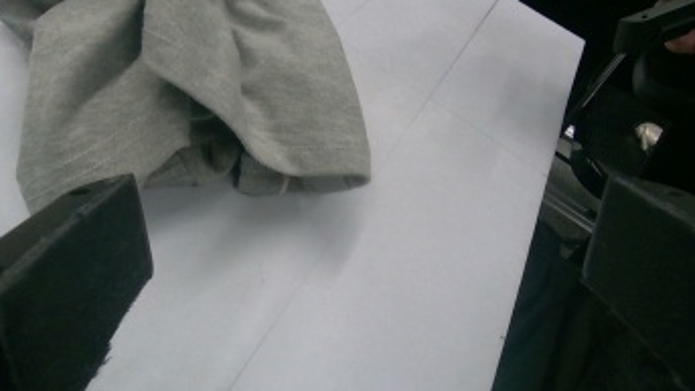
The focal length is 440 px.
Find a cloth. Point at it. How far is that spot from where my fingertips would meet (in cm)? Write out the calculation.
Where the fingertips would meet: at (359, 212), depth: about 10.8 cm
Cloth: at (185, 88), depth: about 16.1 cm
Ahead = object depth - fingertip depth = 16.1 - 10.8 = 5.3 cm
Right of the fingertips: about -6.2 cm
Down from the fingertips: about -4.8 cm
Distance = sqrt(ahead^2 + right^2 + down^2) = sqrt(5.3^2 + (-6.2)^2 + (-4.8)^2) = 9.5 cm
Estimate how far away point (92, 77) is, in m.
0.170
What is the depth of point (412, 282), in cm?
23.8
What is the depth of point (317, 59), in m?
0.207
